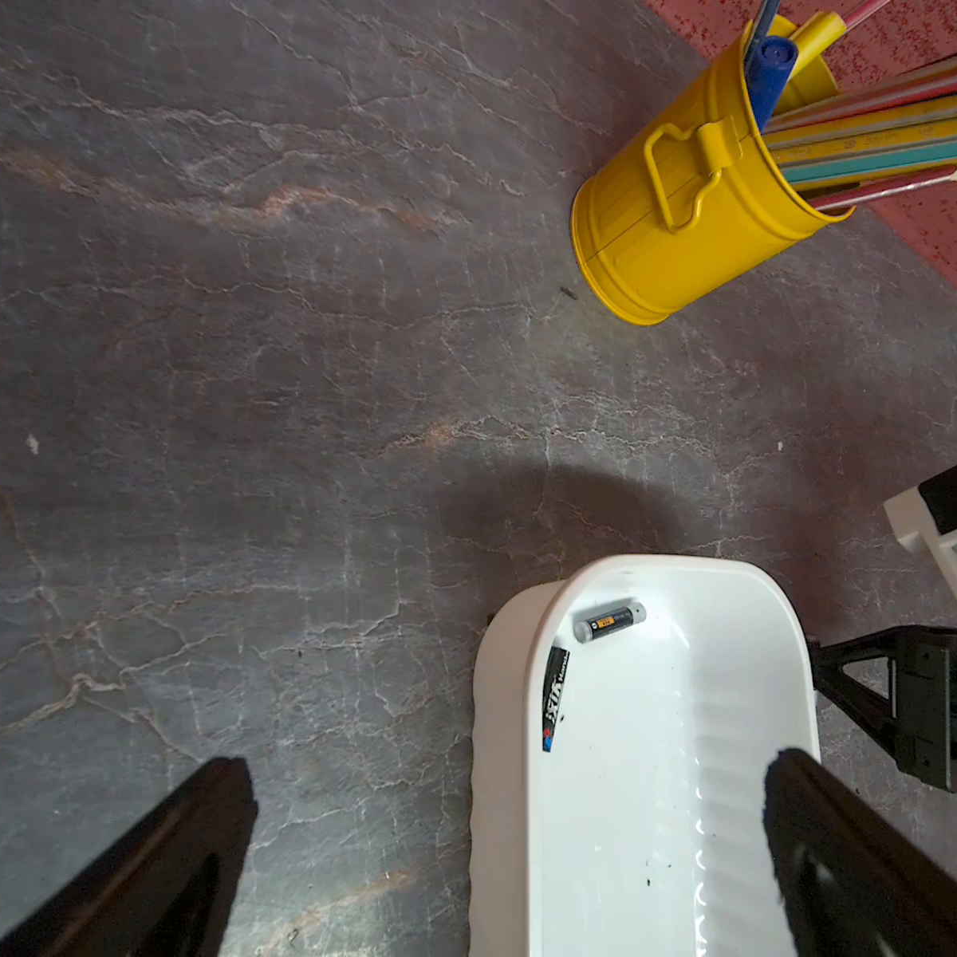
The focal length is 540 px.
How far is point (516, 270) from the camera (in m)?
0.288
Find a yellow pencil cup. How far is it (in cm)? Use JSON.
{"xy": [690, 207], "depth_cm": 24.6}
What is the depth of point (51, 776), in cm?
16.1
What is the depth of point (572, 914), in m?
0.240
